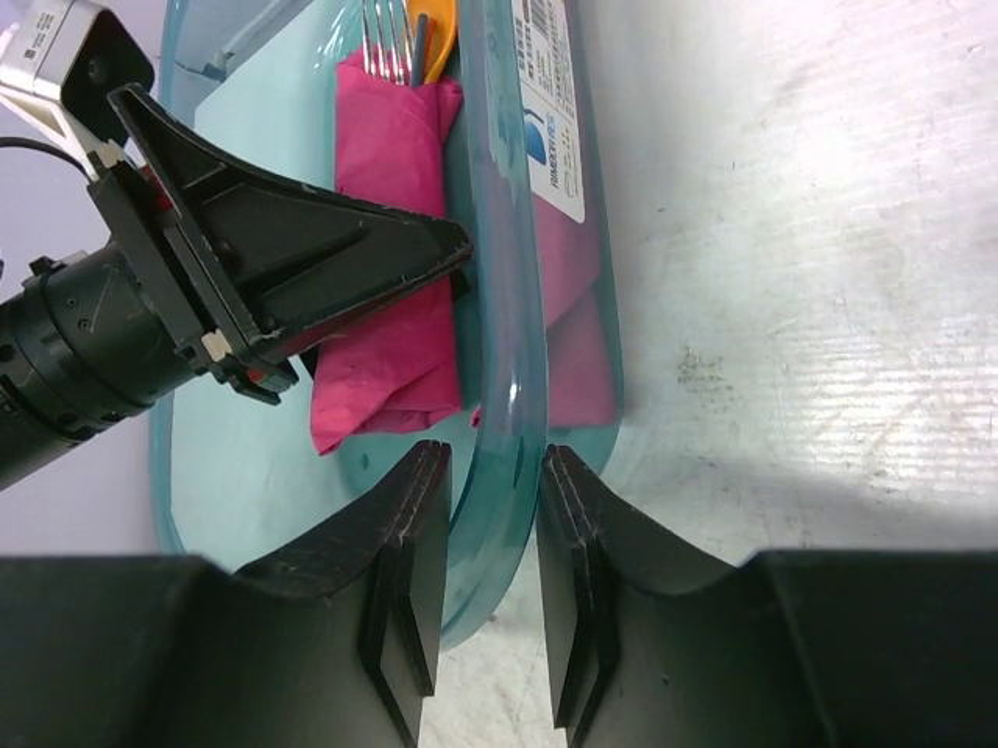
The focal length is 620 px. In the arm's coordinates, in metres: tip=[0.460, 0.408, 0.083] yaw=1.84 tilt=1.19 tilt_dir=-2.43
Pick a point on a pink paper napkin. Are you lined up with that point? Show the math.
Pink paper napkin: at (385, 374)
Spot straight below the gripper: (652, 450)
Error right in the picture ≈ -0.080 m
Error up in the picture ≈ 0.027 m
Picture right, in the arm's axes = (cos(yaw), sin(yaw)) = (cos(1.84), sin(1.84)) = (-0.266, 0.964)
Picture up, in the arm's axes = (-sin(yaw), cos(yaw)) = (-0.964, -0.266)
Move = error right · picture right + error up · picture up = -0.080 · (-0.266, 0.964) + 0.027 · (-0.964, -0.266) = (-0.005, -0.084) m
Target = tip + move = (0.460, 0.408) + (-0.005, -0.084) = (0.455, 0.324) m
Distance to move = √((-0.005)² + (-0.084)²) = 0.084 m
Lined up (within 0.02 m)? 0.084 ≥ 0.02, so no
